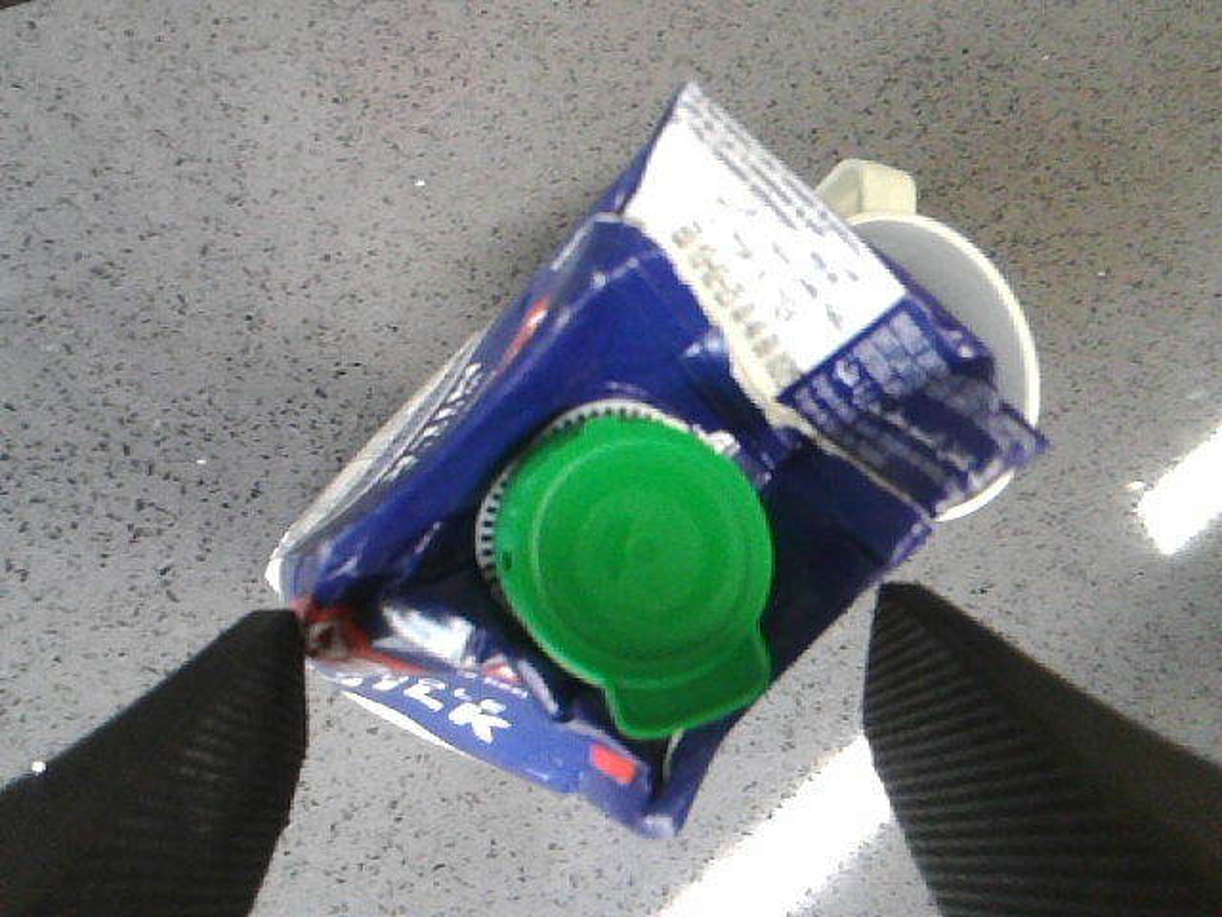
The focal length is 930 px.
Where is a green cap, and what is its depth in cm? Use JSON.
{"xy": [634, 543], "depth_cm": 11.2}
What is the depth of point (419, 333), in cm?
31.8
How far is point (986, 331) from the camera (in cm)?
27.4
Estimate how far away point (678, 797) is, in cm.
12.3
